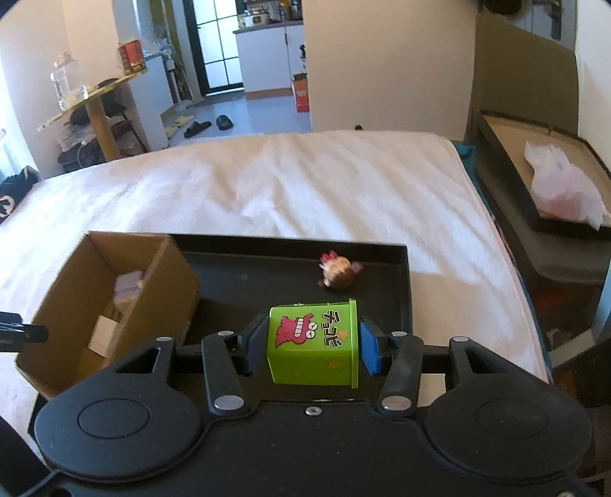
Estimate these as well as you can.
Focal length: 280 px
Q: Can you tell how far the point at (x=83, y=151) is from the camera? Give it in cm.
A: 113.7 cm
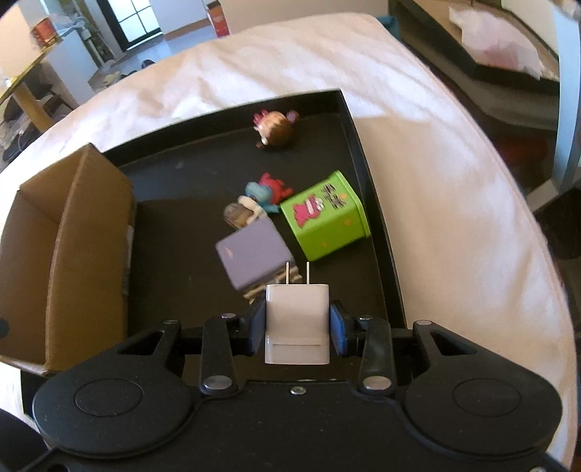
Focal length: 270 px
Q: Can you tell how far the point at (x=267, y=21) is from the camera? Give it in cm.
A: 114.9 cm
